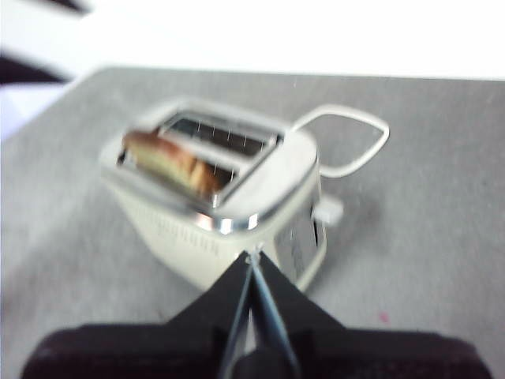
Tell me whether the toaster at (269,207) is left or right of the end effector.
Answer: right
Is the bread located at the right of the gripper, in this picture?
Answer: No
Suppose you drive the end effector forward by 300mm. Would you still come up short of the toaster?
Answer: No
